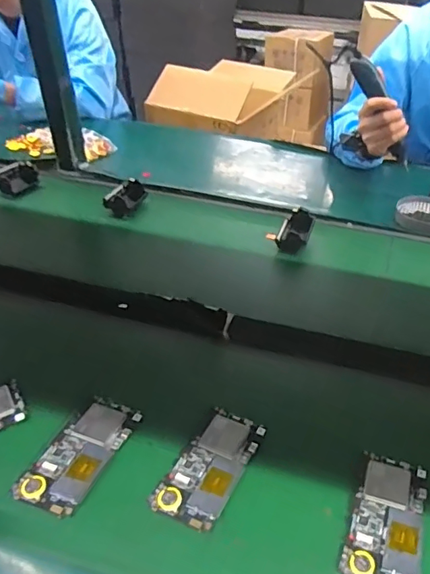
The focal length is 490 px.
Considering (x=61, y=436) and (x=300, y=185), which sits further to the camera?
(x=300, y=185)

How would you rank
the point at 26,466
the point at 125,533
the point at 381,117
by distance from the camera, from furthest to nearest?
the point at 381,117 → the point at 26,466 → the point at 125,533

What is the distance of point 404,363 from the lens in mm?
624

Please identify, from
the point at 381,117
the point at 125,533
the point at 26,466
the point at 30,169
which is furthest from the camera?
the point at 30,169

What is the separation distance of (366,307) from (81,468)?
48.4 cm

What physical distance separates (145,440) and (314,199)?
0.616 m

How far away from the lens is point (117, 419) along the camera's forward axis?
52.2cm

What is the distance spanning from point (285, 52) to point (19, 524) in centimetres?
254.0

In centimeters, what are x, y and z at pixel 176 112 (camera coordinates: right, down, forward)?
(-9.1, -46.1, 135.2)

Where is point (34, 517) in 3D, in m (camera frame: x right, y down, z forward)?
(-0.155, 0.203, 0.446)

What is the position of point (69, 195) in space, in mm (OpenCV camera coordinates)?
(-272, -173, 1006)

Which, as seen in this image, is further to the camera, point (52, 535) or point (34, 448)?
point (34, 448)

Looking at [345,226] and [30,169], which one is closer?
[345,226]

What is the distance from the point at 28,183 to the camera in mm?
966

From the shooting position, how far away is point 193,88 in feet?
4.839

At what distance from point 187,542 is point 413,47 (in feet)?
3.292

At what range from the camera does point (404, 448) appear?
606 millimetres

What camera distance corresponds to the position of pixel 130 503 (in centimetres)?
44.6

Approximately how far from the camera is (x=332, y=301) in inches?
30.92

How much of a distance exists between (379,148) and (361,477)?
623mm

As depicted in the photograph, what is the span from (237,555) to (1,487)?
22.4 cm

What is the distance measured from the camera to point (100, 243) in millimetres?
979

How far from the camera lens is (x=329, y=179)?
1.032 m
